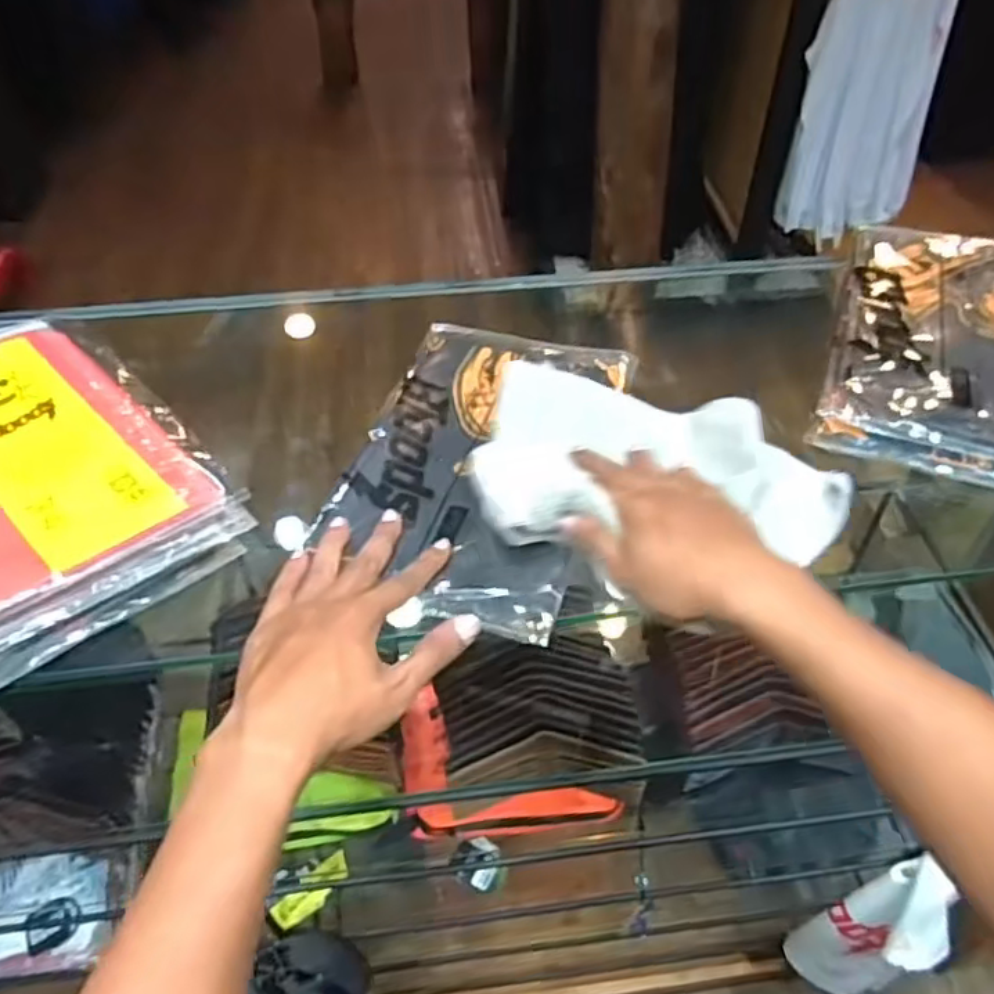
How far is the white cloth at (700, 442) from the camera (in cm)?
56.8
